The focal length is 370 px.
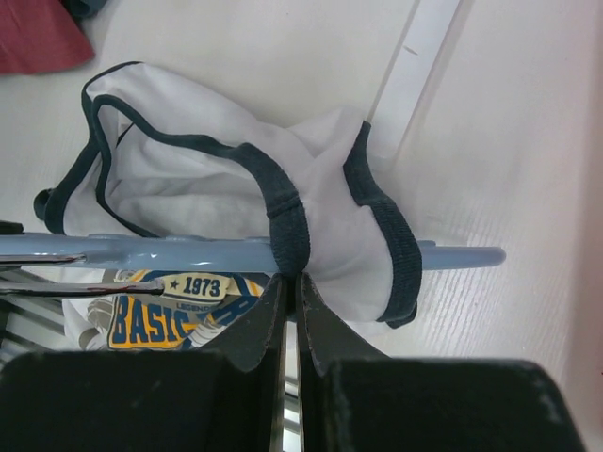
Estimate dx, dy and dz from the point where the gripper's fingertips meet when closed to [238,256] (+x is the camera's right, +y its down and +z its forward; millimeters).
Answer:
(-22, -9, 2)

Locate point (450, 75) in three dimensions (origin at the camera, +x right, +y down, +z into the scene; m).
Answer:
(0.124, -0.128, 0.305)

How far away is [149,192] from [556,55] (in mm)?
346

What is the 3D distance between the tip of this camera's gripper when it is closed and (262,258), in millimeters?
15

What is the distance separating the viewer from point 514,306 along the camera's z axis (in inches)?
11.74

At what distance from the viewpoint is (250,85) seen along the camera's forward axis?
0.339m

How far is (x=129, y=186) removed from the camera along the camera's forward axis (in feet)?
0.997

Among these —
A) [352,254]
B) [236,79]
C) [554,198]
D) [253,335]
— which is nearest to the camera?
[253,335]

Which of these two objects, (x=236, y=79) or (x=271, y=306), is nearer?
(x=271, y=306)

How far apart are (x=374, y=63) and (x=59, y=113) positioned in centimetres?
32.0

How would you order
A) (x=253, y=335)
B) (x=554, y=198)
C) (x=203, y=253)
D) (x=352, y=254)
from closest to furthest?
1. (x=253, y=335)
2. (x=203, y=253)
3. (x=352, y=254)
4. (x=554, y=198)

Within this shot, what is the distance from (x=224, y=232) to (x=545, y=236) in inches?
10.05

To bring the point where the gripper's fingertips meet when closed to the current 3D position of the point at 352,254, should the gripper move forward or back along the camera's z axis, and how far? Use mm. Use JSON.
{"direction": "forward", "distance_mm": 25}

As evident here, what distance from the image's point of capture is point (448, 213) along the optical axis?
30.7cm

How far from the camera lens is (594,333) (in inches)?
11.32

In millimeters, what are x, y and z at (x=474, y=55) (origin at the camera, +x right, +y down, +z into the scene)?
(143, -144, 301)

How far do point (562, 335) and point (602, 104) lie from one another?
18.5 centimetres

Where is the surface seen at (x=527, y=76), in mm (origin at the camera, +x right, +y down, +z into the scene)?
(182, -123, 294)

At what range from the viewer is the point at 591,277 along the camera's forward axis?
0.287 meters

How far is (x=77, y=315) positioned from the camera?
347 millimetres

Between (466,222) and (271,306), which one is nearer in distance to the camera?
(271,306)

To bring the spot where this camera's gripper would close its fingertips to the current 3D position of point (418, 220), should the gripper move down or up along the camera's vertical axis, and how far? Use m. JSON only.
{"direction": "up", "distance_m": 0.027}

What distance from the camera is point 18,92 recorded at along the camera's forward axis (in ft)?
1.271

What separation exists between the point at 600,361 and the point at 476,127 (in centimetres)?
20.9

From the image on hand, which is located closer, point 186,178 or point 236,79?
point 186,178

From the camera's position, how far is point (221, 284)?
0.927 ft

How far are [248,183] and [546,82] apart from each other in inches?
9.90
